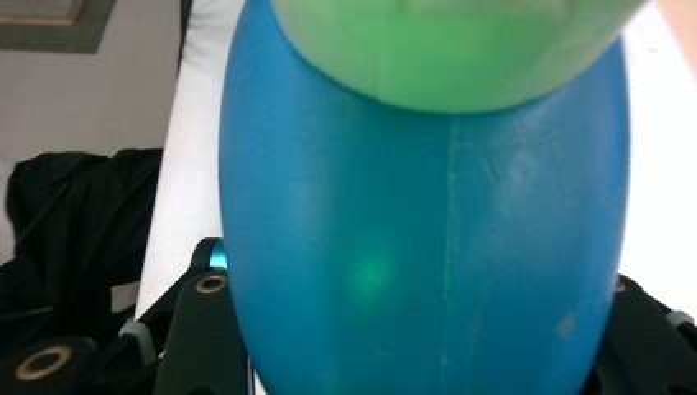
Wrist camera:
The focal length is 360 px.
(1) Depth to point (x=632, y=213), please. No need to be exact. Say it as you would aloud.
Solution: Twenty-nine centimetres
(2) camera-to-point (x=686, y=249) minus camera-to-bottle @ (x=420, y=247)? No need to be exact. Say it as you would aloud.
Solution: Twenty-three centimetres
(3) What depth does the camera see point (x=125, y=84) at? No need to be exact. Say it as you would aloud.
Solution: One hundred thirty-two centimetres
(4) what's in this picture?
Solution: A close-up of a blue plastic container with a light green top, over a white surface with black gripper parts on either side.
(5) From where this photo was taken, how far away is point (x=183, y=239)? No need to be exact. Say it as you would aloud.
Solution: Twenty-eight centimetres
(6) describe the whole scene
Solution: A blue, slightly see-through plastic container with a light green top fills the middle of the view, with a faint seam down it and a green glow near its lower middle. Black gripper parts show at the bottom left and right, over a white surface. On the left there's dark fabric and a grey floor, with part of a darker mat in the top corner.
